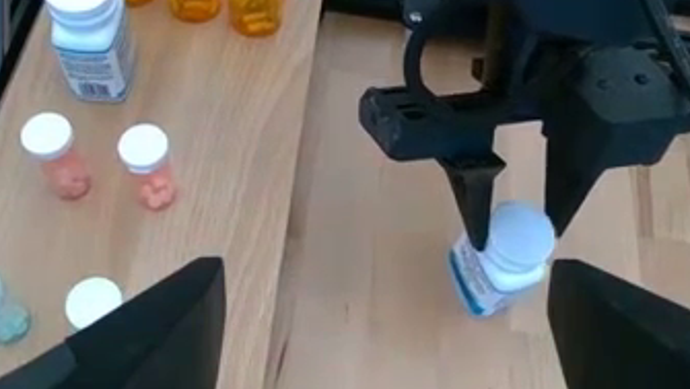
1. Depth check: which is nearer the camera, the surface at (54, 186) or the surface at (419, 213)?
Looks like the surface at (54, 186).
2. Which lies at the greater depth: the surface at (355, 217) or the surface at (233, 303)?
That would be the surface at (355, 217).
3. Depth order question: does the surface at (81, 198) come after the surface at (631, 215) going away from the camera? Write 1 for yes and 0 for no.
0
4. Say the depth of the surface at (513, 272). Use cm.
38.1cm, roughly.
5. Can you estimate how far the surface at (81, 198) is from the surface at (54, 186)? Use cm.
Roughly 2.1cm.
